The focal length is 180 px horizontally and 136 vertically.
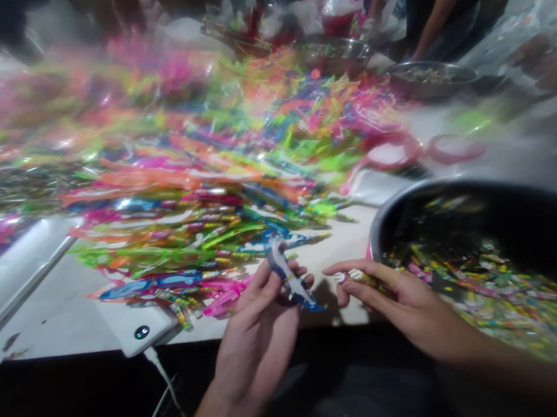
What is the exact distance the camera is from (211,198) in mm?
348

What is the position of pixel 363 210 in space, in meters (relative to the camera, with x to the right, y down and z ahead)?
(0.196, 0.007, 0.409)

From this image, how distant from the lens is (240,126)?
0.618 meters

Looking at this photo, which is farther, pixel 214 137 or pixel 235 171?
pixel 214 137

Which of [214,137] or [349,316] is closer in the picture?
[349,316]

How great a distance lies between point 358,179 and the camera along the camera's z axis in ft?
1.430

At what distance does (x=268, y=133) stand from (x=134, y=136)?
44.3 cm

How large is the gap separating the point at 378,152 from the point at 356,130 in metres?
0.108

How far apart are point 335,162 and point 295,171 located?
12.5 cm

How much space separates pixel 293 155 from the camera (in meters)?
0.545

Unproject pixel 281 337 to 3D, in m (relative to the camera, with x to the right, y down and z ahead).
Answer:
(0.003, 0.174, 0.188)

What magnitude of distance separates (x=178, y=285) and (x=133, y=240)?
118 millimetres

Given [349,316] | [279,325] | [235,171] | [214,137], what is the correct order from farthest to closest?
1. [214,137]
2. [235,171]
3. [349,316]
4. [279,325]

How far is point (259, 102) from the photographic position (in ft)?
2.640

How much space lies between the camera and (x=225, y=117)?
2.079 ft

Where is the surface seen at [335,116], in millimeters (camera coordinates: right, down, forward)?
(168, -360, 535)

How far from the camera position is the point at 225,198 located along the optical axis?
35.8 centimetres

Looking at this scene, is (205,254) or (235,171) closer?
(205,254)

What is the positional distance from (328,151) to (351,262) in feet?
1.421

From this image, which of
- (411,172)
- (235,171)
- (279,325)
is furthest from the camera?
(411,172)

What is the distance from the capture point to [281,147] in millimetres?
545

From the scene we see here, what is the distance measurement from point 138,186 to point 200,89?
29.31 inches

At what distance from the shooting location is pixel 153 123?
700 mm
